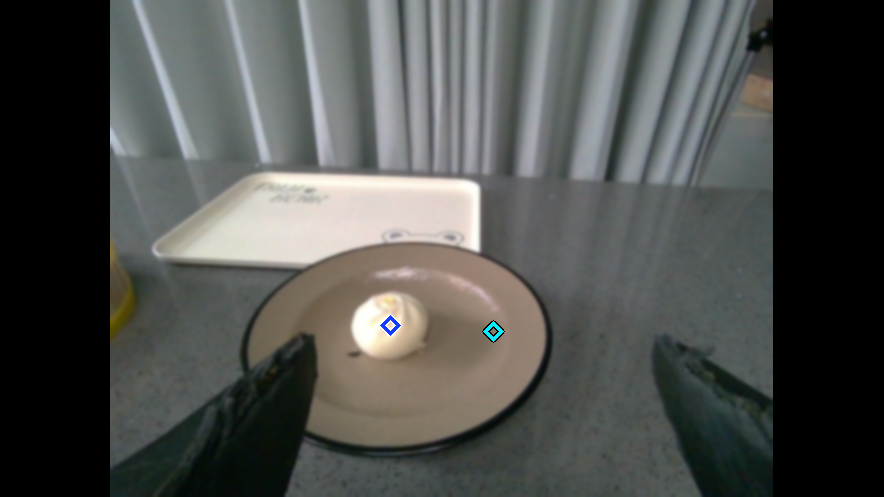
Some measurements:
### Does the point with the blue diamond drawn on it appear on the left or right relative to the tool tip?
left

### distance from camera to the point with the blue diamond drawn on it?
11.7 inches

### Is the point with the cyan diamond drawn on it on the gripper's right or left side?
right

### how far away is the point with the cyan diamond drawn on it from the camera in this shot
12.8 inches

